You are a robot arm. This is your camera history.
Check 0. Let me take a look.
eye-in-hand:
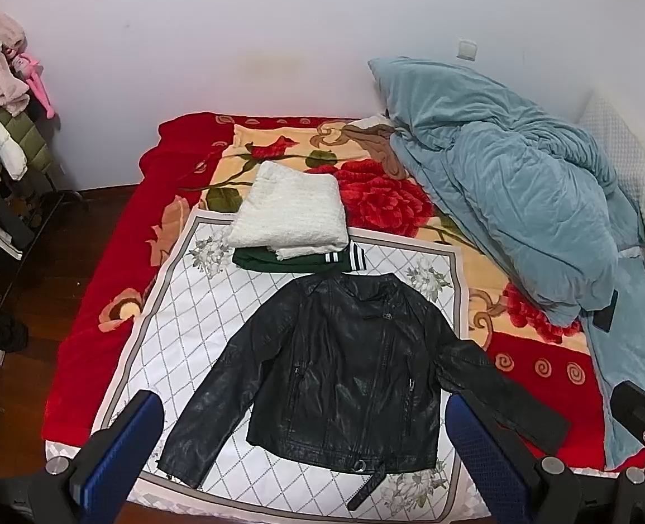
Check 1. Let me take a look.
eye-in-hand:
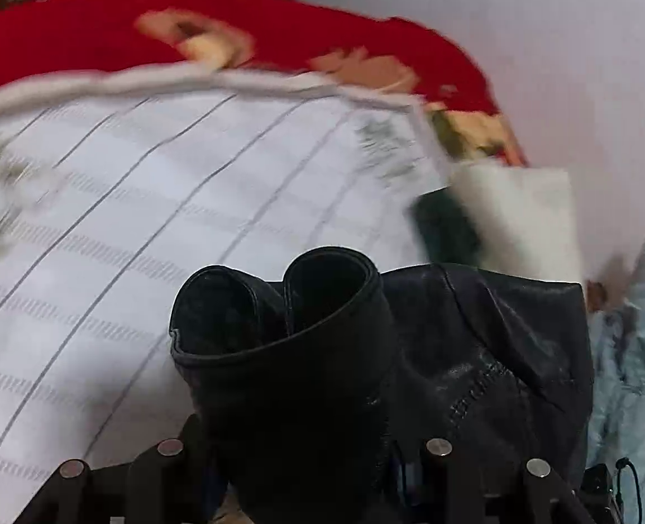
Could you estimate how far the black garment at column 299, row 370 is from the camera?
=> 7.6 centimetres.
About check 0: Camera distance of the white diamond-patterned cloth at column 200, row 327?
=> 78.5 centimetres.
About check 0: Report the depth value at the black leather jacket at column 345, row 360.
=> 73.9 centimetres.
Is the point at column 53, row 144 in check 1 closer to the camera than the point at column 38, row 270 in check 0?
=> Yes.
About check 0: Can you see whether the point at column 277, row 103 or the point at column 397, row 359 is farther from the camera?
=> The point at column 277, row 103.
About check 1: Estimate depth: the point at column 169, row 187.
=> 25.6 centimetres.
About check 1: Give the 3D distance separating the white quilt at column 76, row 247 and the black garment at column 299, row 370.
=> 21.0 centimetres.
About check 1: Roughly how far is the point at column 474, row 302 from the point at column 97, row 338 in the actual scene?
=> 23.5 centimetres.
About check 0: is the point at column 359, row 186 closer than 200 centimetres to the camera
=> Yes.
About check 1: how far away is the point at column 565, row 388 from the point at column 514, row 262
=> 24.9 centimetres.
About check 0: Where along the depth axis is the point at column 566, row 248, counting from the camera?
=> 72.5 centimetres.
